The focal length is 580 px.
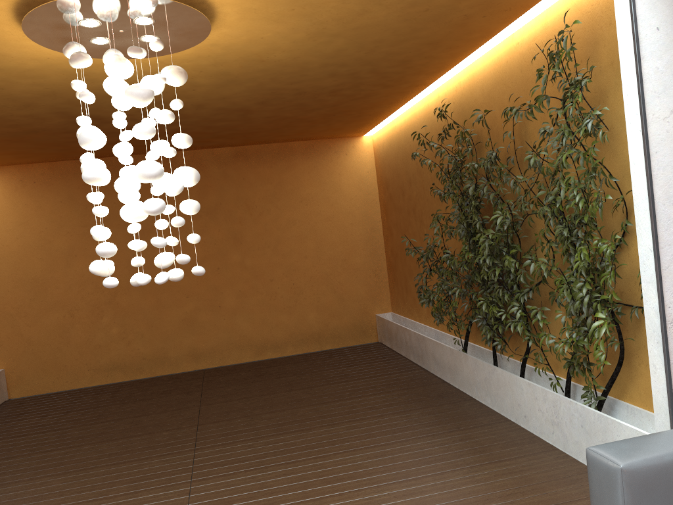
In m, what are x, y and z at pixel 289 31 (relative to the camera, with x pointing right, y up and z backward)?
(-0.31, 1.45, -3.81)

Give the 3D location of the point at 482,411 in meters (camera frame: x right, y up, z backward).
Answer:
(1.23, -1.35, -4.94)

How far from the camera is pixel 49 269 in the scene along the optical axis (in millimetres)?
7638

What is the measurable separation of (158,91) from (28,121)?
2.55 metres

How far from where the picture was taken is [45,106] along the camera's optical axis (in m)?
4.92

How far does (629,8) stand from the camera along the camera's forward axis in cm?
287

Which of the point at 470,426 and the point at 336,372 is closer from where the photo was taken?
the point at 470,426

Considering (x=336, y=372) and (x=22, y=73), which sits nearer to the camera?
(x=22, y=73)

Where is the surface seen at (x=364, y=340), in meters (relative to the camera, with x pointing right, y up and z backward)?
(0.41, -1.29, -8.49)

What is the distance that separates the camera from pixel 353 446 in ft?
14.7

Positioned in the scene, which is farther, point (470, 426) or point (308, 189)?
point (308, 189)

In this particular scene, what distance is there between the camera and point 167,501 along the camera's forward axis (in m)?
3.88

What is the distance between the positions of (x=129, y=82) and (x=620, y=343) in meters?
3.93

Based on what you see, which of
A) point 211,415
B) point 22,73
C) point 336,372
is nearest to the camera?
point 22,73

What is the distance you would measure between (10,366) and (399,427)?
550 cm

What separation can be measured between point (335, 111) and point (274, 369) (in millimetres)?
3305

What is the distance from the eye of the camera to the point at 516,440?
4230mm

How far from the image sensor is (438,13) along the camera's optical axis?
150 inches

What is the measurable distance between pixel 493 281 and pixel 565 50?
1960 mm

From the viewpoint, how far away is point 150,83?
3351 millimetres

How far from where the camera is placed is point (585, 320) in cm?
360

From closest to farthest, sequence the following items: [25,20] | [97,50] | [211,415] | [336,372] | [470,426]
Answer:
[25,20] < [97,50] < [470,426] < [211,415] < [336,372]

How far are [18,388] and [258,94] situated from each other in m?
5.20
